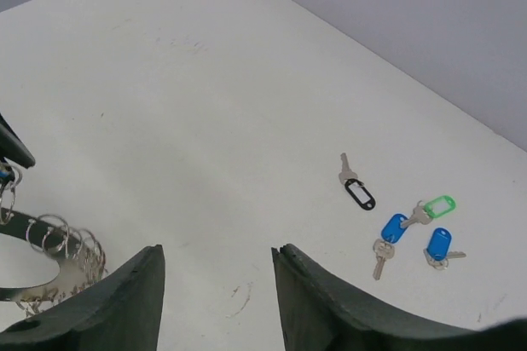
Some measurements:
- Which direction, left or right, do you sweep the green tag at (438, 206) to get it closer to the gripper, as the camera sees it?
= left
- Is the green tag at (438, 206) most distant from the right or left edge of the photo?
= left
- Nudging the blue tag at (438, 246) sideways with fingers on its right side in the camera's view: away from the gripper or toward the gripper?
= toward the gripper
